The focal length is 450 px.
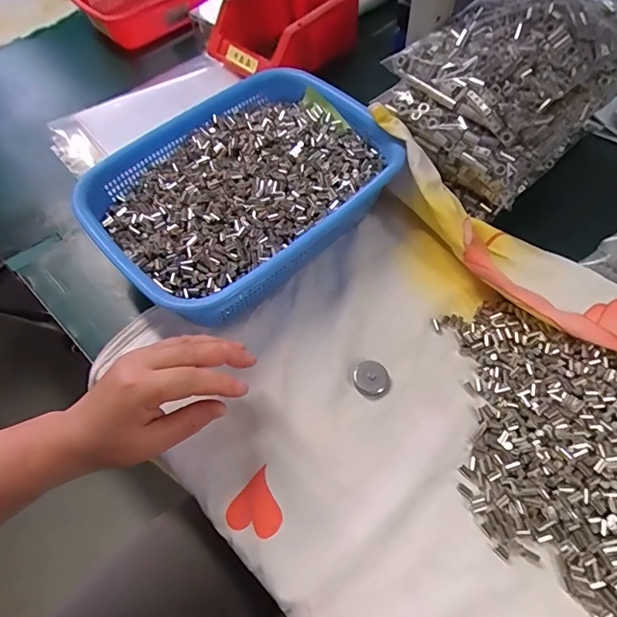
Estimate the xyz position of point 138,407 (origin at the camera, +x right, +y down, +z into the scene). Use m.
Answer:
(-0.108, 0.063, 0.288)

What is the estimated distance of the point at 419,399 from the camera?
0.382 metres

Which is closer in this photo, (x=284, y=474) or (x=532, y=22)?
(x=284, y=474)

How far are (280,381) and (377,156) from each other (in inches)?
9.69

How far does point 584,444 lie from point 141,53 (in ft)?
2.328

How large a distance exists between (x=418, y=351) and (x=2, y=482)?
1.083 ft

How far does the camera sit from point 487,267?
0.389 m

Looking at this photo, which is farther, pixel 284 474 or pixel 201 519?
pixel 201 519

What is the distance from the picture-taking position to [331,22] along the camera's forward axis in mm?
546

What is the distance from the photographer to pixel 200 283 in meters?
0.393

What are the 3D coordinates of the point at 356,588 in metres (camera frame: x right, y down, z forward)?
(0.034, 0.196, 0.315)

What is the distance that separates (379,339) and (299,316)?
0.076 meters

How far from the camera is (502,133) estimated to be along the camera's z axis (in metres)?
0.376

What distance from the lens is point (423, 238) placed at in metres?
0.464

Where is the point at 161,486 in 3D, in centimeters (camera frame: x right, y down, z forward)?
(-24.1, 29.3, 74.2)

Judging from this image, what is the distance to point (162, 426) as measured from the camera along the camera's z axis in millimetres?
300

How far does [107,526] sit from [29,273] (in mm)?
467

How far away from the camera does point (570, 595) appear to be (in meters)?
0.308

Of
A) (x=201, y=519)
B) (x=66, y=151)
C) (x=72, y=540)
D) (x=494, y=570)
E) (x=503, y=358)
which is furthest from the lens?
(x=72, y=540)

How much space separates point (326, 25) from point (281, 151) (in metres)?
0.206

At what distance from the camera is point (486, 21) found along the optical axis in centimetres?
40.9

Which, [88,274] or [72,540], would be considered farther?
[72,540]

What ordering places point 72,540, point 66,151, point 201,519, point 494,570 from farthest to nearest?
1. point 72,540
2. point 66,151
3. point 201,519
4. point 494,570
